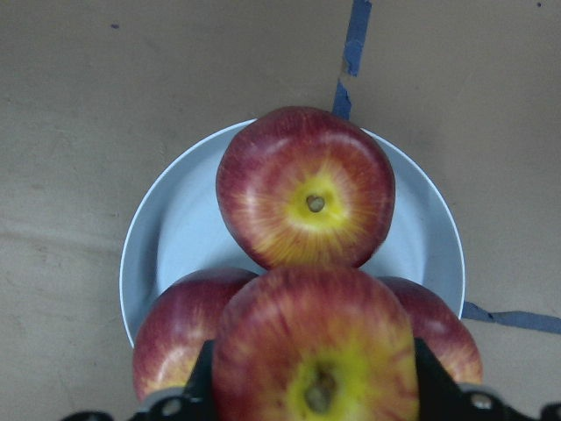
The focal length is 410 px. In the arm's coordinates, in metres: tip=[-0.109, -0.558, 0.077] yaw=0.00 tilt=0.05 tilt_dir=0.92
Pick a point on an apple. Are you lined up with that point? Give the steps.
Apple: pixel (316, 360)
Where the gripper would land: (300, 302)
Error right in the image ≈ -0.004 m
Error up in the image ≈ 0.021 m, after correcting for the viewing angle (in raw pixels, the point is below the landing spot)
Image right, in the arm's axes = (cos(yaw), sin(yaw)) = (cos(0.00), sin(0.00)) = (1.000, 0.000)
Image up, in the arm's axes = (-sin(yaw), cos(yaw)) = (0.000, 1.000)
Move = error right × image right + error up × image up = -0.004 × (1.000, 0.000) + 0.021 × (0.000, 1.000) = (-0.004, 0.021) m
Goal = tip + move = (-0.109, -0.558) + (-0.004, 0.021) = (-0.113, -0.537) m
Distance to move = √((-0.004)² + 0.021²) = 0.021 m
Lined up (within 0.02 m)? 0.021 ≥ 0.02, so no
